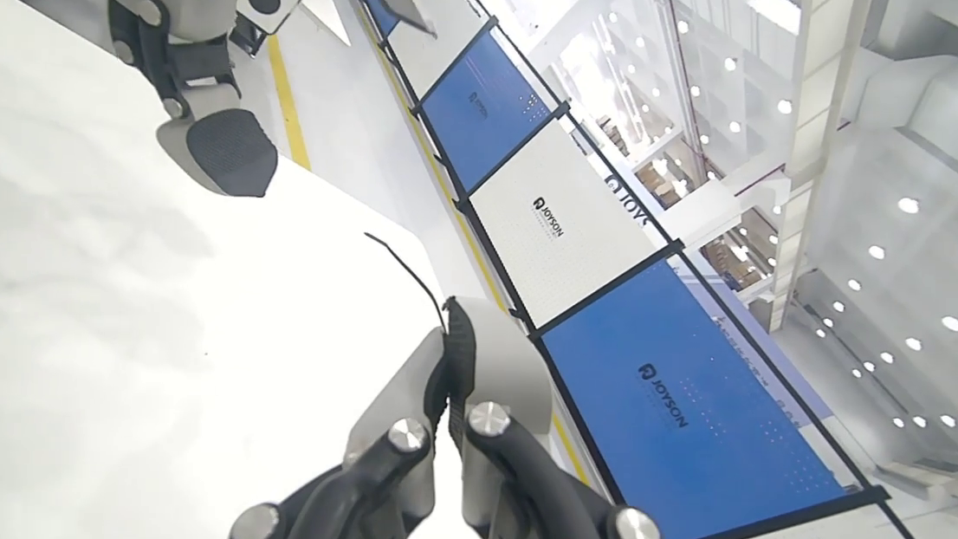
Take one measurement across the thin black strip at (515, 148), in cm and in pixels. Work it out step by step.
Physical size ≈ 90.6 cm
Edges: (468, 190), (567, 104)
Size in pixels = √((567 − 468)² + (190 − 104)²) = 131 px
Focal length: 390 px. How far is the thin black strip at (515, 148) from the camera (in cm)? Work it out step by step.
Depth = focal length × physical size / size in pixels = 390 × 90.6 / 131 = 269.7 cm
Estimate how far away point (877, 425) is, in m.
4.870
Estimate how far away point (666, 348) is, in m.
1.905
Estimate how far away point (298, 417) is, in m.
0.326
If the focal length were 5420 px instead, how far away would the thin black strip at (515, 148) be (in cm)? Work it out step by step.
Depth = focal length × physical size / size in pixels = 5420 × 90.6 / 131 = 3748.5 cm
